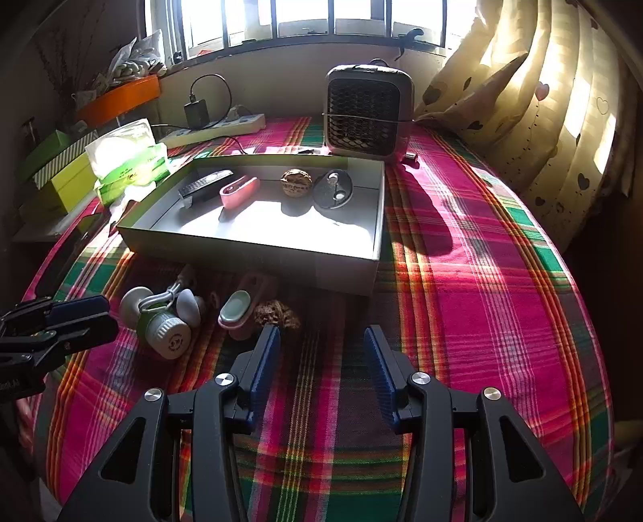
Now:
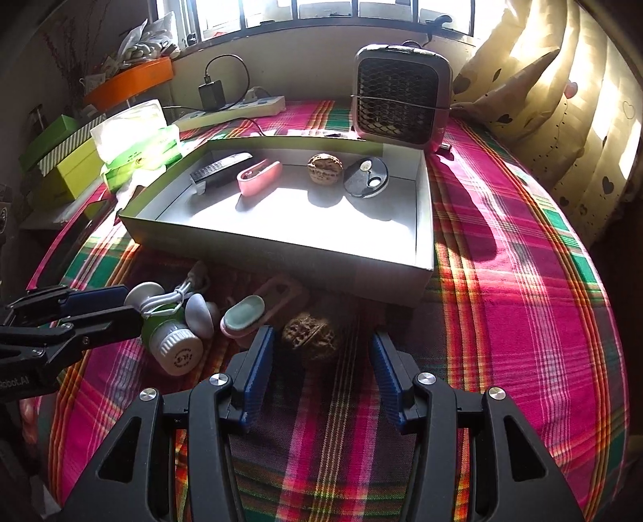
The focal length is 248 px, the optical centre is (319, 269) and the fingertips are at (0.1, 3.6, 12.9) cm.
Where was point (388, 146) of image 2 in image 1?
[352, 160]
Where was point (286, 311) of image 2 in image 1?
[260, 301]
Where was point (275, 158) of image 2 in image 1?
[253, 174]
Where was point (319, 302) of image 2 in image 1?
[287, 292]
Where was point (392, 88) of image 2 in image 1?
[358, 105]
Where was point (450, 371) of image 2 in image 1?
[404, 349]
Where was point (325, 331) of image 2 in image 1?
[291, 316]
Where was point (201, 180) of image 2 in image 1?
[188, 195]
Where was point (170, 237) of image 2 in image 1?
[163, 245]
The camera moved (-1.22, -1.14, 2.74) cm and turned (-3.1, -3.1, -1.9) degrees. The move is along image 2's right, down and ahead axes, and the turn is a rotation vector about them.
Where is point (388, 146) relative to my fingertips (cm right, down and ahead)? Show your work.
Match in image 1: (352, 160)
Lens distortion: too large to triangulate
Depth by eye ≈ 20.0 cm
Right of the camera ≈ 6.3 cm
Down from the camera ≈ -11.2 cm
From the fingertips = (right, down, depth) − fingertips = (6.3, -11.2, 20.0) − (0.1, 3.6, 12.9) = (6.2, -14.8, 7.1) cm
Between the fingers? no
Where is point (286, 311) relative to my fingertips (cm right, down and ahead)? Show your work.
Match in image 1: (260, 301)
Lens distortion: small
With the camera's turn undone = (260, 301) rotated by (3.1, 3.1, 1.9) degrees = (273, 285)
Disparity in y = 285 − 311 = -26 px
Pixels from centre = 285 − 269 = 16 px
Depth = (focal length × move down − pixels from centre × move ahead) / disparity = (248 × (-1.14) − 16 × 2.74) / (-26) = (-282.72 − 43.84) / (-26) = -326.56 / (-26) = 12.6 cm
Right of the camera = (x − centre x) × depth / focal length = (286 − 319) × 12.6 / 248 = -1.7 cm
Down from the camera = (y − centre y) × depth / focal length = (311 − 269) × 12.6 / 248 = 2.1 cm
From the fingertips = (right, down, depth) − fingertips = (-1.7, 2.1, 12.6) − (0.1, 3.6, 12.9) = (-1.8, -1.5, -0.3) cm
Between the fingers? maybe
